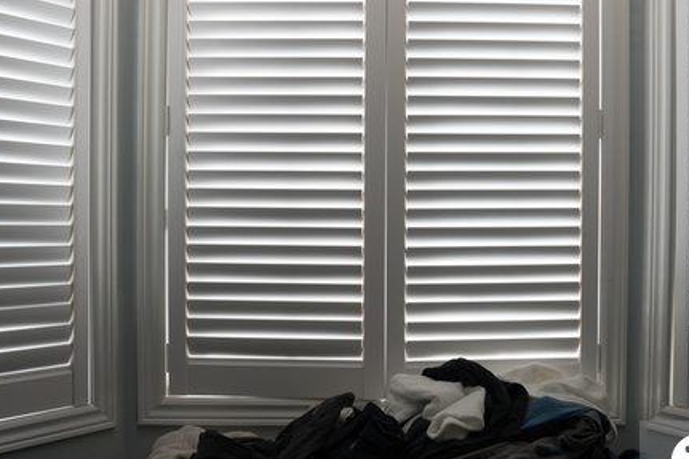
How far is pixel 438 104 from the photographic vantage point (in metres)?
2.18

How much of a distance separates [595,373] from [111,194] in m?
1.46

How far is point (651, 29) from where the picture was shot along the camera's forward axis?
6.97 ft

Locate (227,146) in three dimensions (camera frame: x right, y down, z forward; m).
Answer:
(-0.33, -0.24, 2.21)

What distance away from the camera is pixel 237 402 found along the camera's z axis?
221cm

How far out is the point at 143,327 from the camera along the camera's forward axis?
7.31 ft

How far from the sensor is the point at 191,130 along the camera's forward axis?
2222 millimetres

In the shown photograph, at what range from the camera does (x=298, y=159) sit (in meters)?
2.20

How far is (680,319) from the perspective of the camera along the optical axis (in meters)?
2.05

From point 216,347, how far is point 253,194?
1.47 ft

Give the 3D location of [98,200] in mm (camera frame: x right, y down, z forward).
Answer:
(-680, -80, 2184)

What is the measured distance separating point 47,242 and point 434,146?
42.2 inches

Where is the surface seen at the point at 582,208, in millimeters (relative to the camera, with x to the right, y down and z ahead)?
(677, -59, 2163)

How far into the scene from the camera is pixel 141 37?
87.7 inches

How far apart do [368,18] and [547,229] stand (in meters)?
0.78

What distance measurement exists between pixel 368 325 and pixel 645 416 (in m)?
0.82

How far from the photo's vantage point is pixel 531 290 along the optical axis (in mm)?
2178

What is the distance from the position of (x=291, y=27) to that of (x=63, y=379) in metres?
1.15
